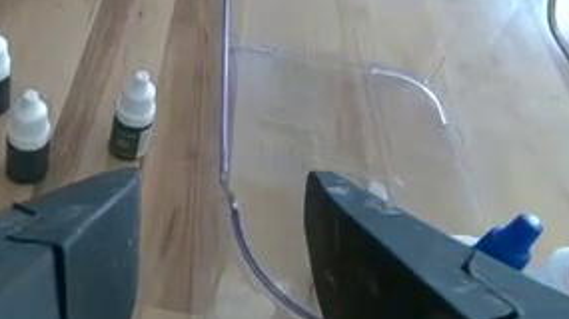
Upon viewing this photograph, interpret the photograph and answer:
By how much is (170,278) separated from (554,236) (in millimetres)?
205

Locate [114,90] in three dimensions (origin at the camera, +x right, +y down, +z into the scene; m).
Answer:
(-0.090, -0.036, 0.335)

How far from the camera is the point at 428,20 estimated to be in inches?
18.69

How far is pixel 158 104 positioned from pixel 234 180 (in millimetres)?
59

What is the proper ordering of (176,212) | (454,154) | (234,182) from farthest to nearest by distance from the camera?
(454,154), (234,182), (176,212)

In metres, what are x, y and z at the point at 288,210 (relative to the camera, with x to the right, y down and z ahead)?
(0.000, 0.024, 0.320)

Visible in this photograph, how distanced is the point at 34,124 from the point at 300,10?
22.8cm

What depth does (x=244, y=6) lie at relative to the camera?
0.422 meters

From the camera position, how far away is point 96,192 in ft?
0.307

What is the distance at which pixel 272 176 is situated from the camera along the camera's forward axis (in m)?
0.332

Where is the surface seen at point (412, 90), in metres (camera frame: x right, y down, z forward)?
(0.076, -0.043, 0.415)

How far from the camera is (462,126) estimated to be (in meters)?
0.405

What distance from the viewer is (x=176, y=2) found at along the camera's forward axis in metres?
0.401

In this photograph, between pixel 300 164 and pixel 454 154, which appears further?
pixel 454 154

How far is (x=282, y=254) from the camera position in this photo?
302mm

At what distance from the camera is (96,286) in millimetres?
73

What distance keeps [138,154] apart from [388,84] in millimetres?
173

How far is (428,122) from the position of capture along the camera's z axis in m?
0.398

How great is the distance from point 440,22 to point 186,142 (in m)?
0.235

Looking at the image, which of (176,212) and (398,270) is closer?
(398,270)

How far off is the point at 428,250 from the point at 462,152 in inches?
12.58

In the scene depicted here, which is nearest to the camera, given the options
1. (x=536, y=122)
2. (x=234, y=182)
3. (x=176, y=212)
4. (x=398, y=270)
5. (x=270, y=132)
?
(x=398, y=270)

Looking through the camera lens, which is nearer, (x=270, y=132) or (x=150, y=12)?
(x=270, y=132)
